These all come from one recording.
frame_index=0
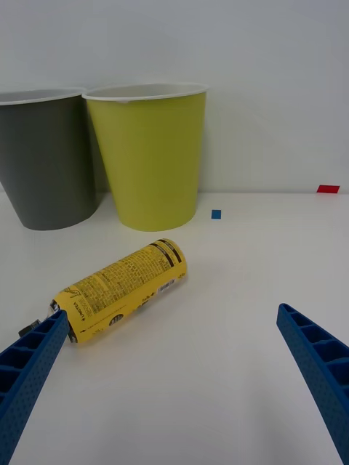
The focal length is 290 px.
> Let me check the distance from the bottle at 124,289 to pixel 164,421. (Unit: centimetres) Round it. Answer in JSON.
{"result_cm": 14}
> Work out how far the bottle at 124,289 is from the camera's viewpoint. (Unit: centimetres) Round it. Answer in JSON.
{"result_cm": 33}
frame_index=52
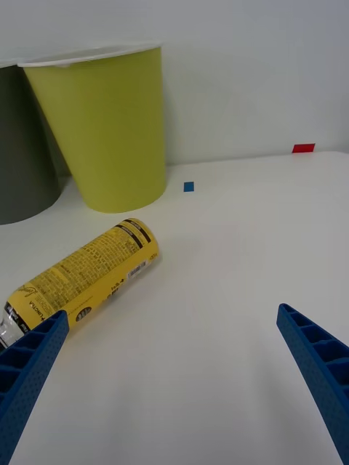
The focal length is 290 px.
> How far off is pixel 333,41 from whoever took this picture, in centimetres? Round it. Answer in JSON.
{"result_cm": 49}
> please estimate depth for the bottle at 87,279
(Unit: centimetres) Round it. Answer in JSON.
{"result_cm": 29}
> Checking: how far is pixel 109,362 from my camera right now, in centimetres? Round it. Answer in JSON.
{"result_cm": 27}
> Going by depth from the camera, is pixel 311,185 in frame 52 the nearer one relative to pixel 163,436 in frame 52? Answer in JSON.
{"result": false}
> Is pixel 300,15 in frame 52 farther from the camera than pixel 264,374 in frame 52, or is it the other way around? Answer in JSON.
{"result": "pixel 300,15 in frame 52"}
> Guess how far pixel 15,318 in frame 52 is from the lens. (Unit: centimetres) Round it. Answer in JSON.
{"result_cm": 26}
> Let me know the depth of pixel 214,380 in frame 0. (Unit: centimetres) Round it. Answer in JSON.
{"result_cm": 29}
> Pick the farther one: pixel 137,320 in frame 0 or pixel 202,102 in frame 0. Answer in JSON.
{"result": "pixel 202,102 in frame 0"}
